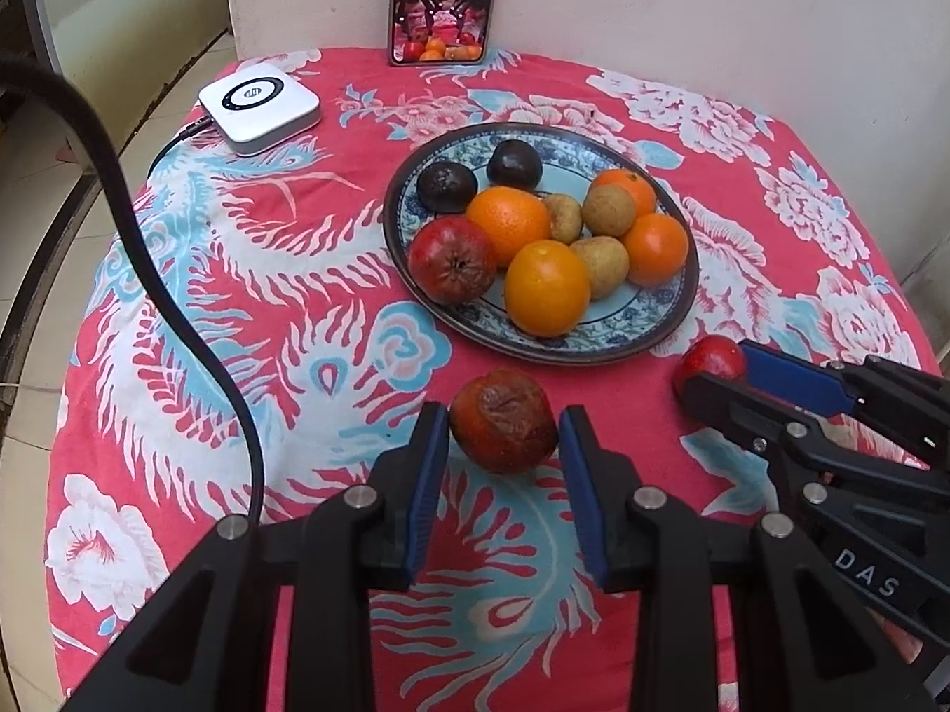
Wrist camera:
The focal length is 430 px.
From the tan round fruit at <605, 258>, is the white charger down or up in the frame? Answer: Up
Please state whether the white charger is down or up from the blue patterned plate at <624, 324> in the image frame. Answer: Up
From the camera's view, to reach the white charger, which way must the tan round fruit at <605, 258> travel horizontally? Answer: Left
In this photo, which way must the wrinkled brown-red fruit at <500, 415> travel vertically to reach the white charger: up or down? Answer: Up
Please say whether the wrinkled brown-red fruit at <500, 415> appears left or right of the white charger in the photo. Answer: Right
